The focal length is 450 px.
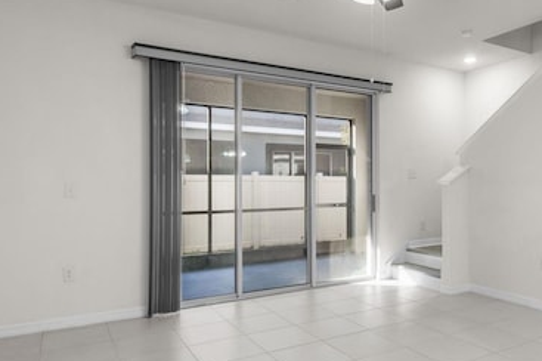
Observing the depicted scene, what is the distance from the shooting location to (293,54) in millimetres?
5062

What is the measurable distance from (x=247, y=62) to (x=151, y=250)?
207cm

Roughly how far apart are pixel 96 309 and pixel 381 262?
125 inches

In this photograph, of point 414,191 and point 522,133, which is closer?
point 522,133

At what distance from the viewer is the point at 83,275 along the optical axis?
13.8 ft

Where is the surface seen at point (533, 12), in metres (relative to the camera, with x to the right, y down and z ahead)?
(2.53, -1.62, 3.97)

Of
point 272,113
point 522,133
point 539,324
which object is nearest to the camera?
point 539,324

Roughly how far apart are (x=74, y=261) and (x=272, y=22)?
2888mm

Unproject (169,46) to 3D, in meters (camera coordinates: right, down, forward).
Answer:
(-0.92, -1.26, 4.49)

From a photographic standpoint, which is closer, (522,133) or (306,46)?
(522,133)

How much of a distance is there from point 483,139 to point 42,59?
4.27 m

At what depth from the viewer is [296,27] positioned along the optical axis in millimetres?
4749

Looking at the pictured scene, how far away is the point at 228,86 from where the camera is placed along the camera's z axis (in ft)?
15.8

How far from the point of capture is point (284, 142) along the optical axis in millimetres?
5094

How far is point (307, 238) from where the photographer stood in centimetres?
517

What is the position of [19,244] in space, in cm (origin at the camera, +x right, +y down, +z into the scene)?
(-198, 52, 402)

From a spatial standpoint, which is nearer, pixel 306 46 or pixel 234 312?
pixel 234 312

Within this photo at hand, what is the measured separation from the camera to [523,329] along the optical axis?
347cm

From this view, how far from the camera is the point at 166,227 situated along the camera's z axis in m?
4.39

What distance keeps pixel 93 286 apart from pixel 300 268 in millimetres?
2112

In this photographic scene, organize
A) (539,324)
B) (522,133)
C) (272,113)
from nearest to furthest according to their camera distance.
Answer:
(539,324) → (522,133) → (272,113)

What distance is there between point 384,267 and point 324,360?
2.66m

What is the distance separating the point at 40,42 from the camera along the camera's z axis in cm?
409
